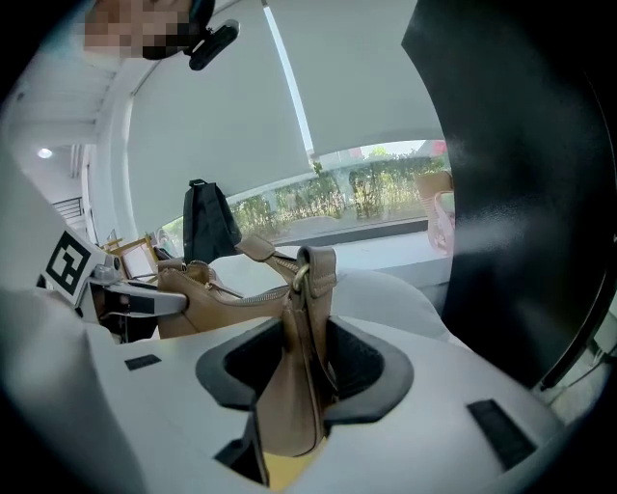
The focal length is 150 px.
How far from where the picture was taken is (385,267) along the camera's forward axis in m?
0.394

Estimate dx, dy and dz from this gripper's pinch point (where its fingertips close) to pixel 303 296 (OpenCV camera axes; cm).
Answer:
(0.4, -1.9, -1.9)

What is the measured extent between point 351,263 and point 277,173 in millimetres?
516

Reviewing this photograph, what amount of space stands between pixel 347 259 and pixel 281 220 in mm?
454

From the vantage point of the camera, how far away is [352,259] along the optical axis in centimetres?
51.2

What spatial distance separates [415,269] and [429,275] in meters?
0.063

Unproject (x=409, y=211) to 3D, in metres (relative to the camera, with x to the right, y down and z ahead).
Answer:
(0.520, -0.158, 0.647)

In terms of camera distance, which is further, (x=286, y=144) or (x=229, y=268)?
(x=286, y=144)

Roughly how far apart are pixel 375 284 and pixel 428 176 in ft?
1.509

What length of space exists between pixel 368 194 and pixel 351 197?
88mm

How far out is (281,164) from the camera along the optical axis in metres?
0.618

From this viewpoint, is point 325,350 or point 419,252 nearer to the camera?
point 325,350

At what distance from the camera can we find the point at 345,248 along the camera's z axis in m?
0.632

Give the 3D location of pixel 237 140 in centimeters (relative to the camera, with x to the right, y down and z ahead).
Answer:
(-34.9, -51.0, 59.5)

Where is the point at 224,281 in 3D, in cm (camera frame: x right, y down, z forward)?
(-24.0, 11.1, 37.7)

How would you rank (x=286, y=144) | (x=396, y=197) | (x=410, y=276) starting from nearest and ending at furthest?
(x=410, y=276), (x=286, y=144), (x=396, y=197)

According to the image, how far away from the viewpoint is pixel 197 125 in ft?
1.919

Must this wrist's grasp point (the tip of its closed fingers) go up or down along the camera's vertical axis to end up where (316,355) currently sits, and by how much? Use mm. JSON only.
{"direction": "down", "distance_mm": 25}

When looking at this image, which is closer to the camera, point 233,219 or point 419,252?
point 419,252

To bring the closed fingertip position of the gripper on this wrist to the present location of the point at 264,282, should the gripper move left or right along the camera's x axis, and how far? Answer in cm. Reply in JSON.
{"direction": "left", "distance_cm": 10.2}

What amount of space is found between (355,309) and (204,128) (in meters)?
1.070

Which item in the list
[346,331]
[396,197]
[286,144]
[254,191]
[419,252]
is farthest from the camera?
[254,191]

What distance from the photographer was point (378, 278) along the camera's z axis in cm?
28.1

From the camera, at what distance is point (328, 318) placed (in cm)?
9.3

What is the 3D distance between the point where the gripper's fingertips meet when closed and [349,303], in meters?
0.200

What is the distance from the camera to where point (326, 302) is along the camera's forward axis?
9.4 centimetres

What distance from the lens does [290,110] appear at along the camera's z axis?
521 millimetres
